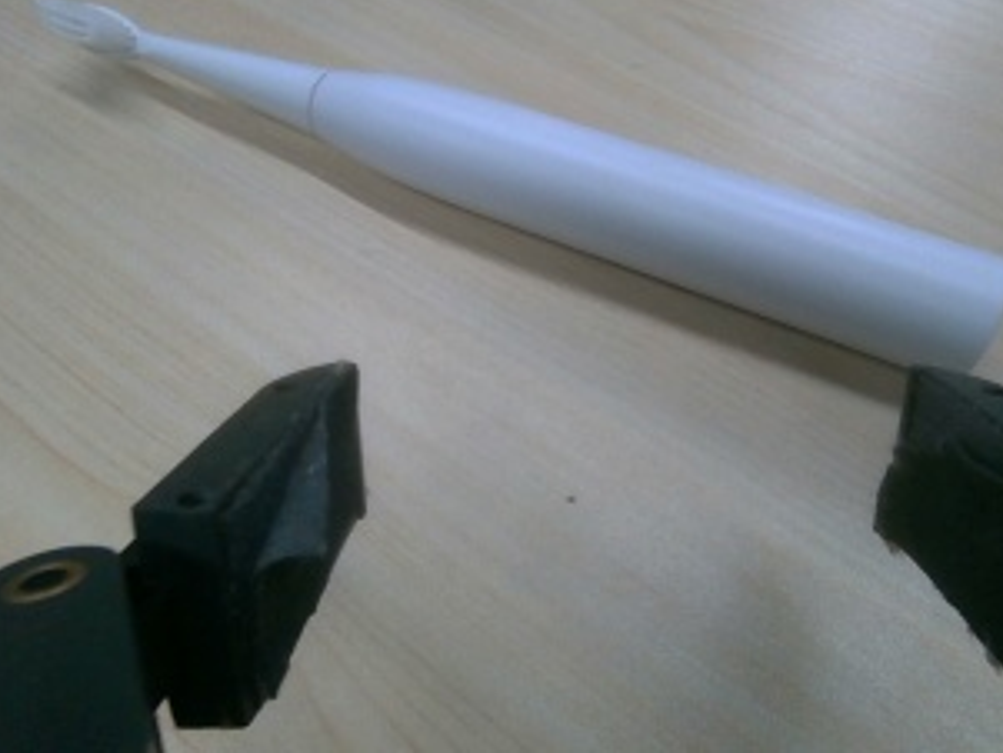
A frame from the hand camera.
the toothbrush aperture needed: 2.5 cm
